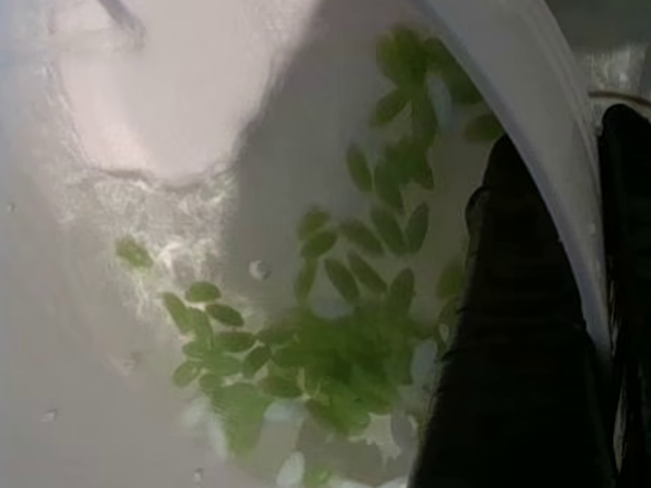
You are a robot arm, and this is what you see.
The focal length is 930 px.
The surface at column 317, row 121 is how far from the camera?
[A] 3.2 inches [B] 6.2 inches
[B] 6.2 inches
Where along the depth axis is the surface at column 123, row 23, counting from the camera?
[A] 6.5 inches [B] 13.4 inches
[A] 6.5 inches
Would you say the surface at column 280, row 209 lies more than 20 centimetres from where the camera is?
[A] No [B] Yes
[A] No
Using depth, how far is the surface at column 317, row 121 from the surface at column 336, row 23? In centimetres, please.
1.7 centimetres
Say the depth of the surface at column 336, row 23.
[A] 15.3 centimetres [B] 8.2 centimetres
[A] 15.3 centimetres
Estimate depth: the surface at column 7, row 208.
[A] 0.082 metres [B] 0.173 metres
[B] 0.173 metres
